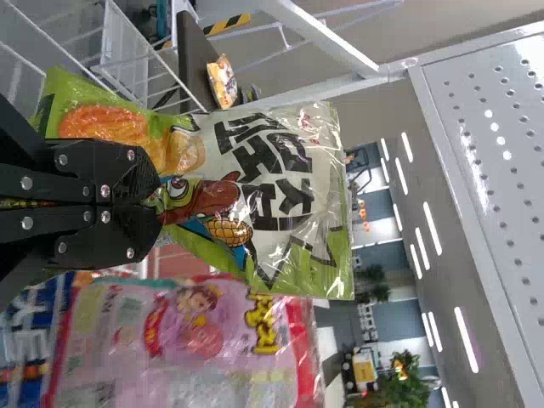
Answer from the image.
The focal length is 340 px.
Say the depth of the spot at <44, 364>. (in centimetres) Just the number.
30.1
I'd like the distance from the camera to the spot at <226, 388>. (in centimetres) Just the number.
24.7
Work out how far the spot at <502, 70> is from the camera's viewpoint. (in centimetres) Just the number.
33.4
does the spot at <164, 304> sit further than 50 cm away from the lens
no
Estimate depth: the spot at <527, 256>. (in centimetres) Just the number.
27.3
Give me the range from the camera to the spot at <48, 287>. (in centimetres) Just the number.
31.4
The spot at <58, 341> is how far from the camera in centimetres? Just the number.
25.4
